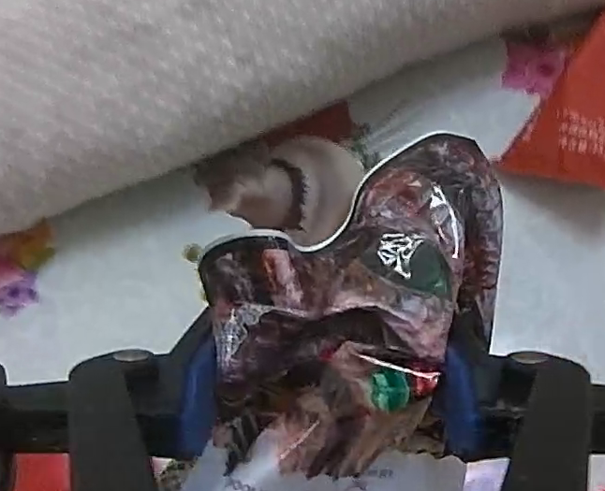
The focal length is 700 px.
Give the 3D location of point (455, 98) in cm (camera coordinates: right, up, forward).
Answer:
(5.9, 5.6, 26.0)

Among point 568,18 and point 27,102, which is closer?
point 27,102

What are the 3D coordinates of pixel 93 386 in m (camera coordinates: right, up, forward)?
(-0.029, -0.020, 0.095)

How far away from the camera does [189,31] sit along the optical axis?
0.685ft

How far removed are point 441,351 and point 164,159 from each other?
5.08 inches

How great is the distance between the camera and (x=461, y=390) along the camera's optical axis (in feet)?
0.38

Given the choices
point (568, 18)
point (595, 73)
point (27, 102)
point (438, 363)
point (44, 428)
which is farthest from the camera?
point (568, 18)

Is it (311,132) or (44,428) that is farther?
(311,132)

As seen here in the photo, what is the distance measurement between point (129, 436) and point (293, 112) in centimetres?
16.7

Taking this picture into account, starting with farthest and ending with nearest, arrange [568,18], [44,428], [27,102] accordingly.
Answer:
1. [568,18]
2. [27,102]
3. [44,428]

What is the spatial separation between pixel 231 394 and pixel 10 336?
12.8 cm

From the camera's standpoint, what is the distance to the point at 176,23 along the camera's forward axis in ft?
0.68

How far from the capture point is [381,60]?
0.753 feet

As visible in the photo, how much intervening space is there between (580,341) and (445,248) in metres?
0.09

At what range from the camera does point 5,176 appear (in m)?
0.21

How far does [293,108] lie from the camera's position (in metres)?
0.23

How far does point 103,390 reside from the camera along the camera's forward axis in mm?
94

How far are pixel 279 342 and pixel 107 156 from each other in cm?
11.2

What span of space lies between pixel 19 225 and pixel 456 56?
0.18 m

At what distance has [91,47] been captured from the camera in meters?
0.20

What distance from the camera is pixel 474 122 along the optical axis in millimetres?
255

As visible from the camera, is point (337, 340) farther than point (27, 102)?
No

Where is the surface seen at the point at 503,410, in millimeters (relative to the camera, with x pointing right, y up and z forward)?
(31, -27, 106)
